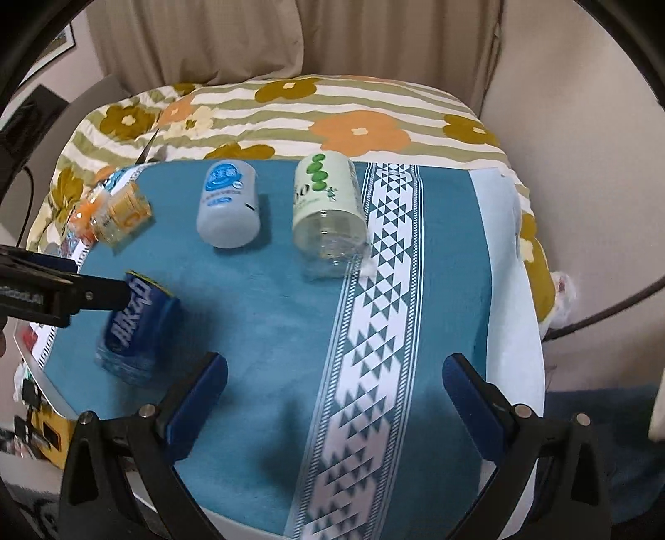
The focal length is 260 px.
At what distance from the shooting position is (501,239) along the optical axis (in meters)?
0.20

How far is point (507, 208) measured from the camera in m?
0.21

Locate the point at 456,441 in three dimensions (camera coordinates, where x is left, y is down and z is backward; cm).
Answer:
(-9.6, 12.4, -15.3)

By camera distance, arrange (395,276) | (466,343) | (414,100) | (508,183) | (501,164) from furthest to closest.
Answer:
(414,100), (501,164), (508,183), (395,276), (466,343)

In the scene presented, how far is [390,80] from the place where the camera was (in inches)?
33.50

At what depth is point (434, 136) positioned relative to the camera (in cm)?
62.8

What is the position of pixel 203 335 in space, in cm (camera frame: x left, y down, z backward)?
(11.4, 4.6, -20.0)

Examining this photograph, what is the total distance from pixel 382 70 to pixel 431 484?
1449 millimetres

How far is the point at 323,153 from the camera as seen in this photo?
0.21m

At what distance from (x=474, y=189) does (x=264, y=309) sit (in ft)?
0.93

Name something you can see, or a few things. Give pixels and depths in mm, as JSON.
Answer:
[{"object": "blue cup", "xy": [135, 328], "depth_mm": 146}, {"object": "flowered bedspread", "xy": [333, 112], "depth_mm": 687}]

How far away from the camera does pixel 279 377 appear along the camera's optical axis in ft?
0.60

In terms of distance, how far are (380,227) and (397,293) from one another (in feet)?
0.24

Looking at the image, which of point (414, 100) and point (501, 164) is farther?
point (414, 100)

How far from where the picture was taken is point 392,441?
15.8 centimetres

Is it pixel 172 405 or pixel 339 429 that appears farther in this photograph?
pixel 339 429

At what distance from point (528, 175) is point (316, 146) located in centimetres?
73.1

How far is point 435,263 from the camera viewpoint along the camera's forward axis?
0.742 feet
